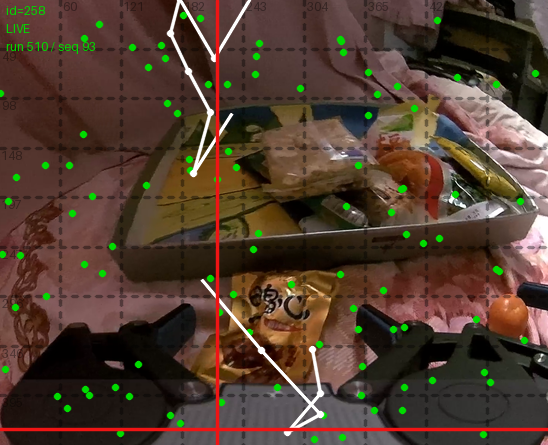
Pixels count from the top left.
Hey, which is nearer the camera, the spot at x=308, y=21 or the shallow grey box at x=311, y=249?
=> The shallow grey box at x=311, y=249
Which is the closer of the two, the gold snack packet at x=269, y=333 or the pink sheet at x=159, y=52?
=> The gold snack packet
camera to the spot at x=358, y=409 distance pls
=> Roughly 0.049 metres
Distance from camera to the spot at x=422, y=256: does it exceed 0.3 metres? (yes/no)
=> No
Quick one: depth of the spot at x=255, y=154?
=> Roughly 0.295 metres
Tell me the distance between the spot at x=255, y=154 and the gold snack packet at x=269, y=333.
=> Roughly 0.204 metres
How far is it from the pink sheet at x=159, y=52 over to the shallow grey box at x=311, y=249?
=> Roughly 0.374 metres
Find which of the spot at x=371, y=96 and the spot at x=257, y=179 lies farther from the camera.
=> The spot at x=371, y=96
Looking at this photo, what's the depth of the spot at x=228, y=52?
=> Roughly 0.392 metres
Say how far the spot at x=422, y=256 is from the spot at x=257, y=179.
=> Roughly 0.164 metres
